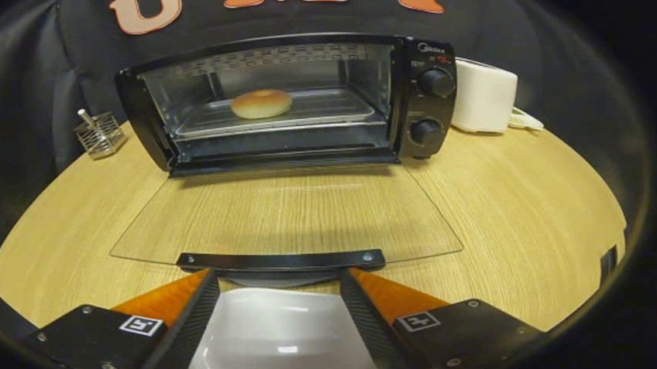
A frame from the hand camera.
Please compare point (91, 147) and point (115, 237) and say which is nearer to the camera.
Point (115, 237).
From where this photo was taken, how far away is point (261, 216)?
~246 mm.
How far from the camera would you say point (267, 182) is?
~288 mm.
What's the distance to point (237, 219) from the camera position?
~241 mm.
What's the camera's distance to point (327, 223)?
~238 mm.
